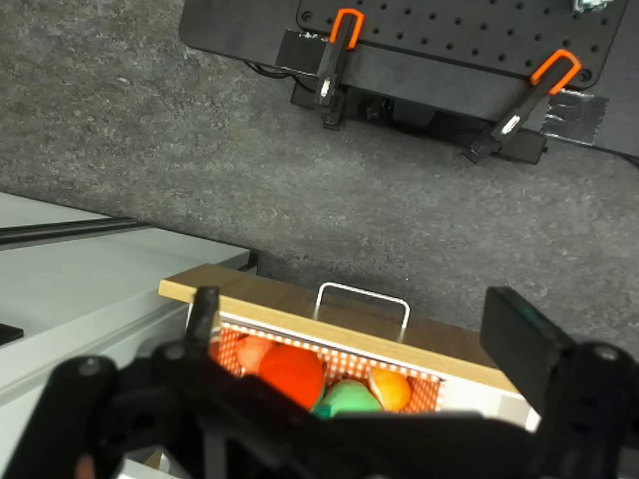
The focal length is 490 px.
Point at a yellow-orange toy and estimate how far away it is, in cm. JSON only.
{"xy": [391, 388], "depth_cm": 56.7}
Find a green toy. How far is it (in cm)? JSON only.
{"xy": [350, 399], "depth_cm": 57.3}
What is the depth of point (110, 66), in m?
1.517
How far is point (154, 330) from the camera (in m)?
0.775
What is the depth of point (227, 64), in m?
1.419
